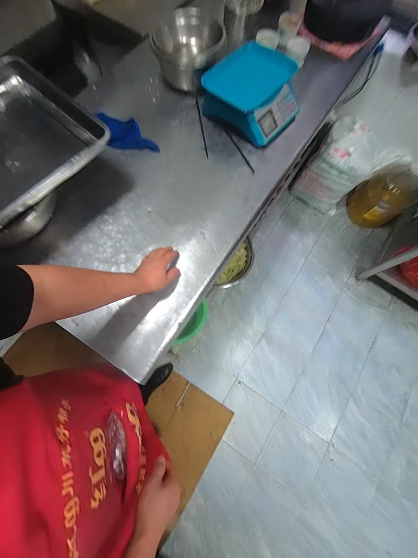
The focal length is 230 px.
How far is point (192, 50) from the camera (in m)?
0.703
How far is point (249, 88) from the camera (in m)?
0.686
